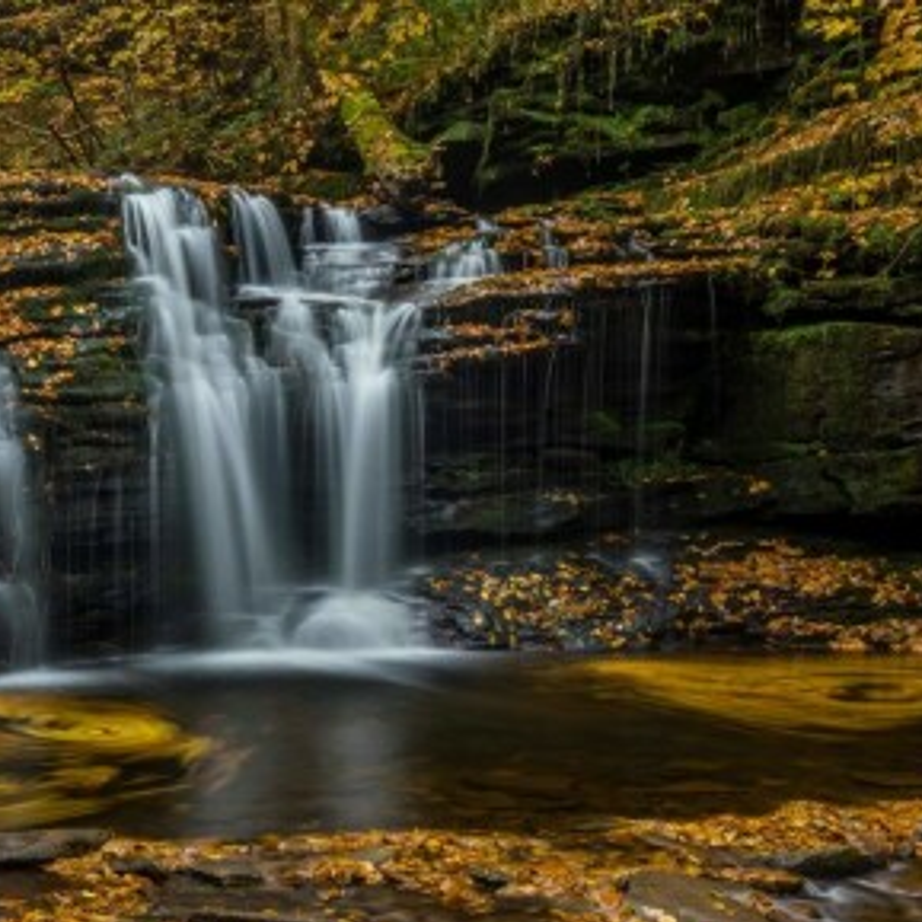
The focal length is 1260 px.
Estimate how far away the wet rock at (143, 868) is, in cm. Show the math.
Edges: (108, 861), (170, 876)
Physical span ≈ 30.1 cm
Span in pixels = sqrt((170 - 108)^2 + (876 - 861)^2) = 64 px
Distance = focal length * physical span / span in pixels = 1260 * 30.1 / 64 = 592.6 cm
